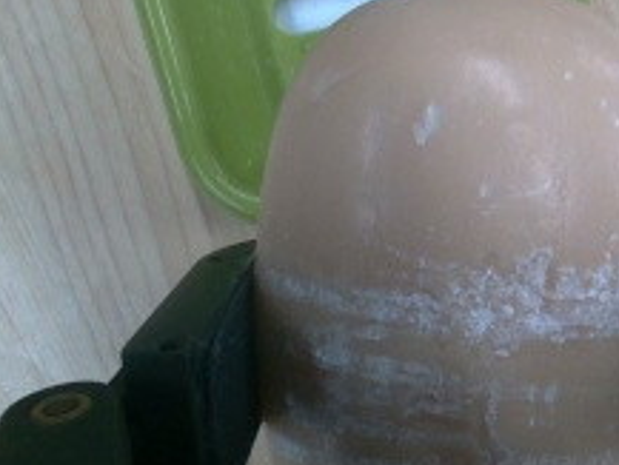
<question>Please report the distance between the lens and the surface at <183, 397>. Round it.</question>
<answer>Approx. 6 cm.</answer>
<question>What's the camera depth reading for the surface at <355, 223>? Round it.</question>
<answer>Approx. 6 cm.</answer>
<question>How far from the camera would you say the surface at <526, 78> is? Round it.</question>
<answer>Approx. 6 cm.</answer>
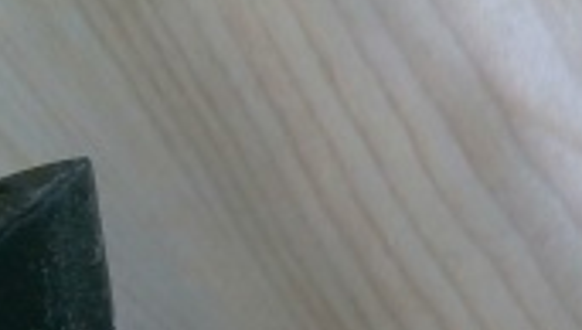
<question>Please report the distance between the lens and the surface at <158, 280>. Round it.</question>
<answer>Approx. 17 cm.</answer>
<question>What's the camera depth reading for the surface at <185, 137>? Round it.</question>
<answer>Approx. 17 cm.</answer>
<question>How far from the camera would you say the surface at <444, 222> is? Round it.</question>
<answer>Approx. 17 cm.</answer>
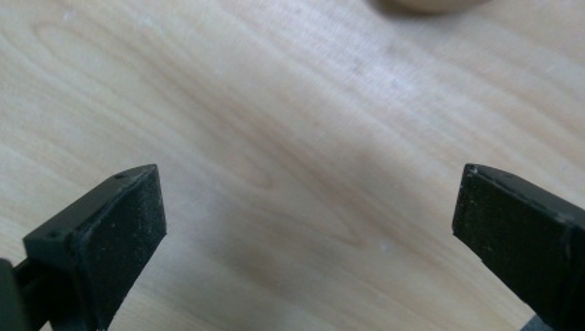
<question>Please report the distance between the lens and the surface at <450, 244>. Round it.</question>
<answer>Approx. 14 cm.</answer>
<question>What's the camera depth reading for the surface at <44, 293>? Round it.</question>
<answer>Approx. 5 cm.</answer>
<question>How far from the camera would you say the surface at <447, 287> is? Round it.</question>
<answer>Approx. 14 cm.</answer>
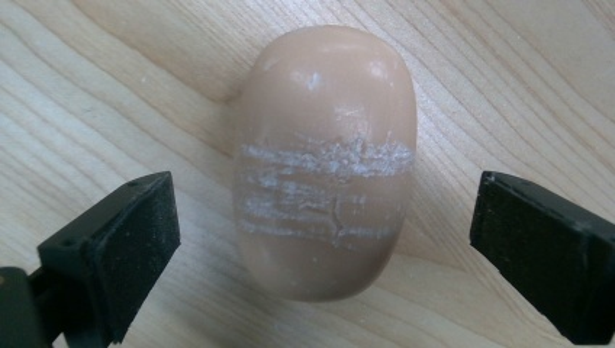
<question>Please report the distance between the lens and the surface at <535, 208>. Round it.</question>
<answer>Approx. 7 cm.</answer>
<question>What's the camera depth reading for the surface at <348, 237>? Round it.</question>
<answer>Approx. 9 cm.</answer>
<question>How far from the camera would you say the surface at <154, 316> is? Round it.</question>
<answer>Approx. 13 cm.</answer>
